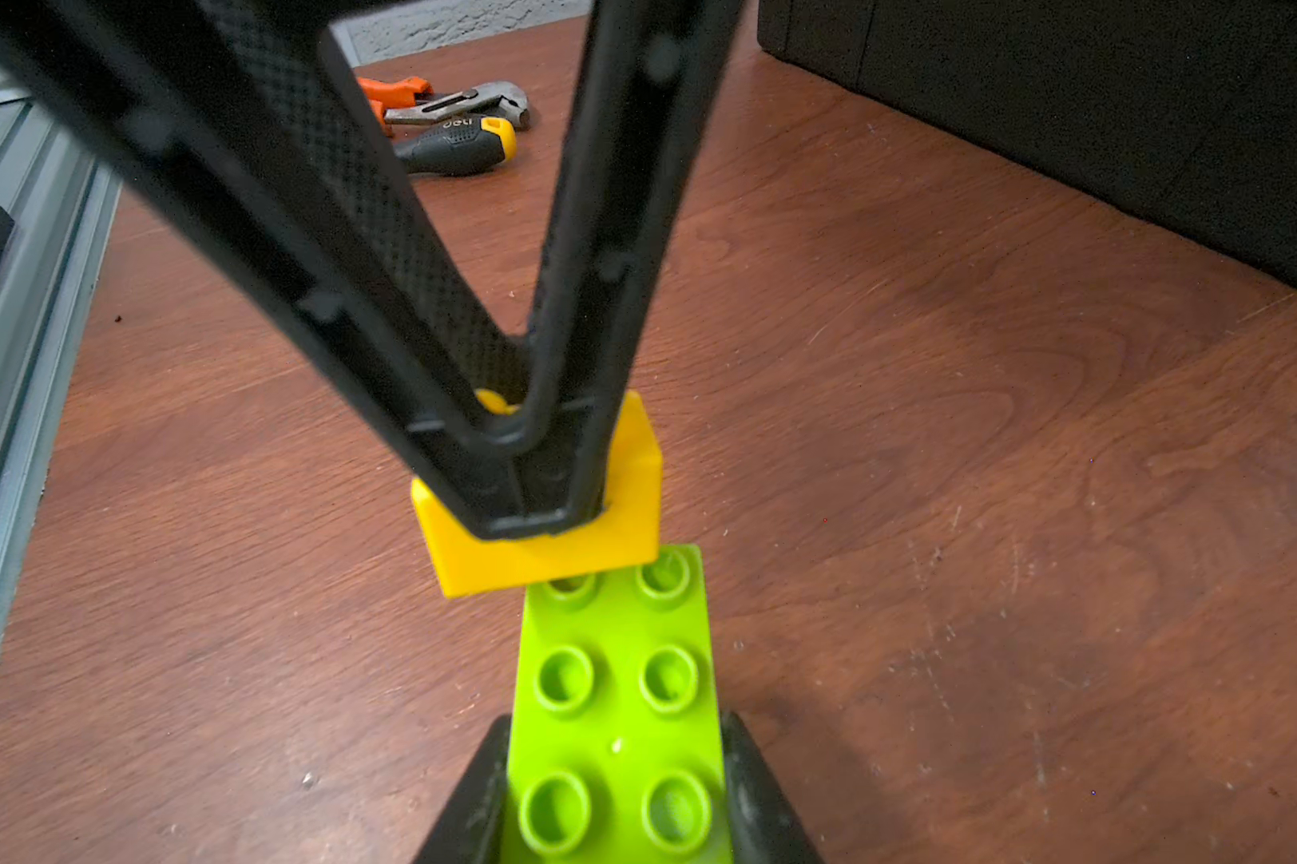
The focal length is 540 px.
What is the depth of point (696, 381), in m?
0.209
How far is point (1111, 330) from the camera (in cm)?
21.3
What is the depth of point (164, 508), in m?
0.191
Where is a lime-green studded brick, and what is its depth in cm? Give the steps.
Position in the image: (613, 807)
Edge pixels: (513, 718), (717, 714)
Apparent size = √((717 - 513)² + (718 - 714)²) = 204 px
Physical size ≈ 3.1 cm
Distance from the camera = focal length × physical size / apparent size = 540 × 3.1 / 204 = 8.2 cm
